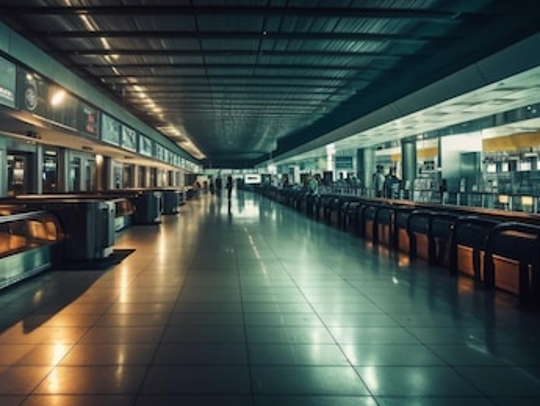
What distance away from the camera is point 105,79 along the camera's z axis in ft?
47.1

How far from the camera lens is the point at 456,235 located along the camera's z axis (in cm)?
809

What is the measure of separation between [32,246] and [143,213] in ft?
30.9

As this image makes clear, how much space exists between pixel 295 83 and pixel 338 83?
170 cm

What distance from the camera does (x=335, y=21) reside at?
9.51 m

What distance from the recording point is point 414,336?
468cm

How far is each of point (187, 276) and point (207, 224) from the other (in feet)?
29.8

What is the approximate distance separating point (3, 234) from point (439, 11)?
32.5 feet

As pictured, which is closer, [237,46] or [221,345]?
[221,345]

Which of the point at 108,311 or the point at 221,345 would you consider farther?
the point at 108,311

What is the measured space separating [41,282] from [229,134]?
2902cm

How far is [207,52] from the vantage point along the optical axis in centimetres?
1155

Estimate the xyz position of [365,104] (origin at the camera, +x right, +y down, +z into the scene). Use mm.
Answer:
(4087, -4319, 18794)

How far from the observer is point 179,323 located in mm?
4892

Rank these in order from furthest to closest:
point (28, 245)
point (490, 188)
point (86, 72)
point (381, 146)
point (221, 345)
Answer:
point (381, 146), point (490, 188), point (86, 72), point (28, 245), point (221, 345)

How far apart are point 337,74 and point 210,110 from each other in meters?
9.30

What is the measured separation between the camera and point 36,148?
732 inches

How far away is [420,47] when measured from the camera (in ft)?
38.6

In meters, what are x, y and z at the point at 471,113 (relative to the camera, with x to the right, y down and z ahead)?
(7.10, -3.20, 15.66)

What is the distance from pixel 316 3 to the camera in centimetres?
844

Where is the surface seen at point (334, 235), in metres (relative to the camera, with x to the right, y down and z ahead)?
(1.90, 0.97, 13.30)

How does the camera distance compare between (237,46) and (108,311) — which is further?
(237,46)

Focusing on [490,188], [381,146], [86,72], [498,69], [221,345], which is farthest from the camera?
[381,146]
